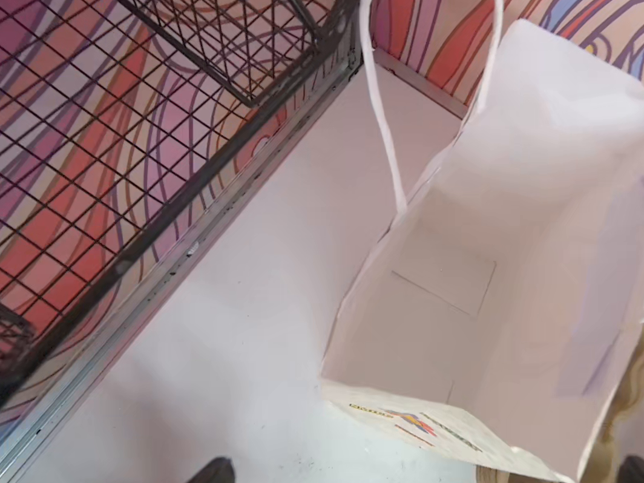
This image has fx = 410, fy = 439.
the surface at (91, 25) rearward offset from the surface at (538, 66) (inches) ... 3
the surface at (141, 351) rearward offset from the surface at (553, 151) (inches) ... 7
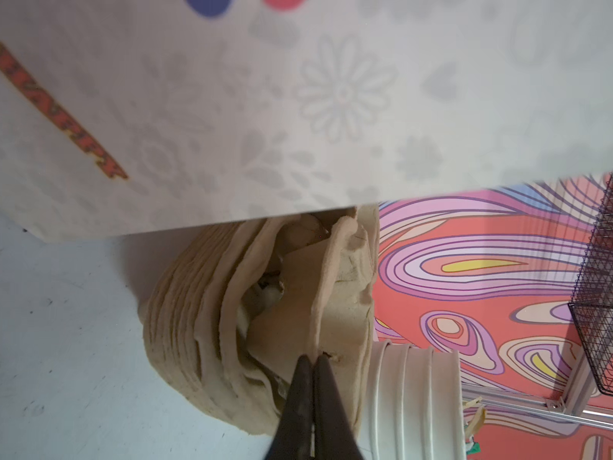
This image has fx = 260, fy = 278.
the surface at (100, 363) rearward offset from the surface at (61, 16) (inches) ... 4
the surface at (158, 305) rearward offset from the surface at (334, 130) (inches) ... 3
